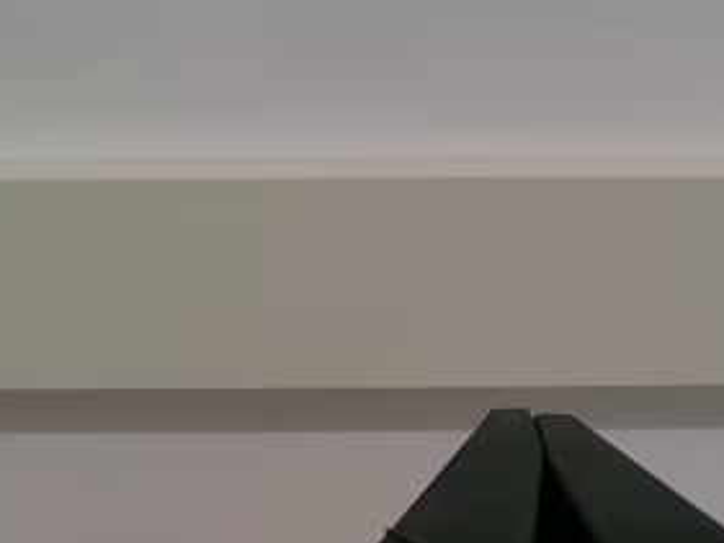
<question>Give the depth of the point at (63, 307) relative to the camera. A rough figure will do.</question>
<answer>around 46 centimeters</answer>
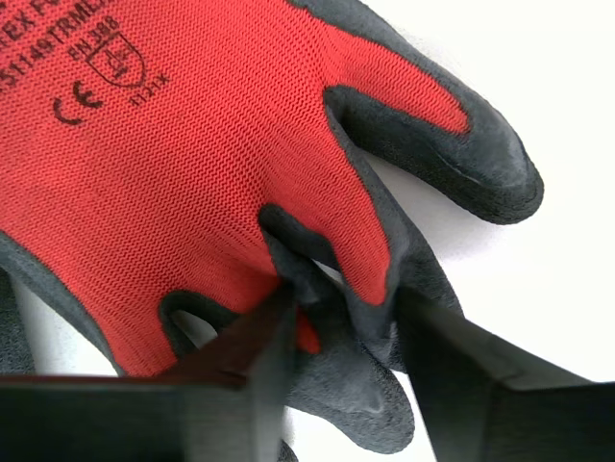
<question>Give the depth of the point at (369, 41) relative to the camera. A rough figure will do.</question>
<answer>around 8 centimeters</answer>
